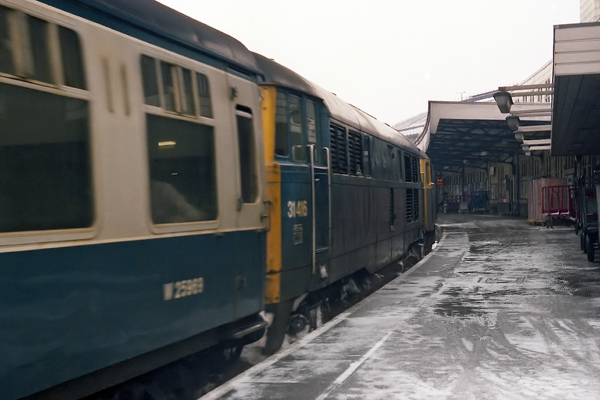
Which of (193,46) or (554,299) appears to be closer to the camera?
(193,46)

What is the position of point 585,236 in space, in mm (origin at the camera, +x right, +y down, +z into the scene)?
(7421, 957, 19062)

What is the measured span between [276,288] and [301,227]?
94cm

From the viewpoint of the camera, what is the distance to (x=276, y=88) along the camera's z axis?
7805 mm

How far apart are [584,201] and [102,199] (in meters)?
17.4

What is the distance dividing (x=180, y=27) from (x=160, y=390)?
289cm

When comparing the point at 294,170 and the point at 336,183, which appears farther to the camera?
the point at 336,183

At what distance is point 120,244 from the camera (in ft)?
15.4

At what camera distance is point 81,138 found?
4.40 meters

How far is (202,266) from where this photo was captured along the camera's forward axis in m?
5.77

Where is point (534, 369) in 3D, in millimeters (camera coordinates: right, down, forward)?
(2221, 1606, 6938)

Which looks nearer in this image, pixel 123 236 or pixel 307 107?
pixel 123 236

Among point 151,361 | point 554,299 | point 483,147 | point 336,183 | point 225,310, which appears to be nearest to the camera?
point 151,361

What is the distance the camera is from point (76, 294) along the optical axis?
4.21 meters

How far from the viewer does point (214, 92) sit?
20.2 ft

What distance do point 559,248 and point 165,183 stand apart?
1977cm

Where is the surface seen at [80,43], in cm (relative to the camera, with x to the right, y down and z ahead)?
(-134, -96, 449)

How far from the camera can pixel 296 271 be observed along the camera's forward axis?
26.3 feet

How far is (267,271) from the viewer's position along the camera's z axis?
7418 millimetres

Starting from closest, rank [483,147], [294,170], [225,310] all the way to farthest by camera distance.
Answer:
[225,310]
[294,170]
[483,147]

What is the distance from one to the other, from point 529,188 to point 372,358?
34029 mm

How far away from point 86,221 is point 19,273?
68cm

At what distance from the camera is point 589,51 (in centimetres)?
1267
